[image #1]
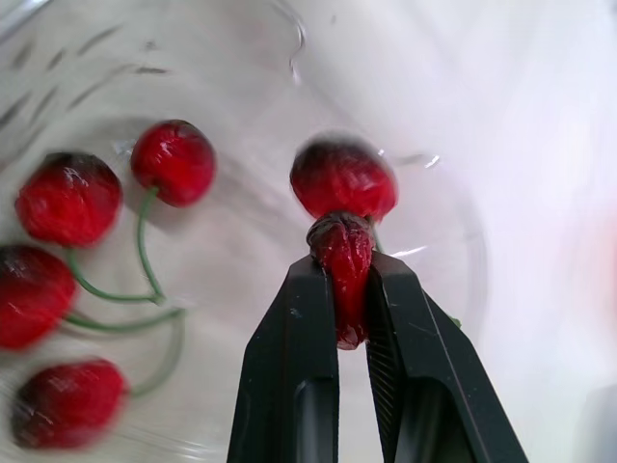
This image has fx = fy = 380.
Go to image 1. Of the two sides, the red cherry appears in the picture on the left.
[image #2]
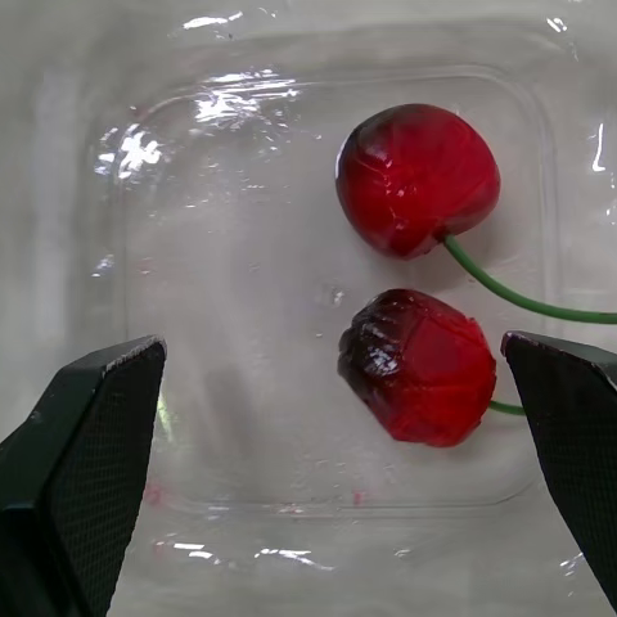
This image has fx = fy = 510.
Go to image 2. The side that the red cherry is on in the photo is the right.
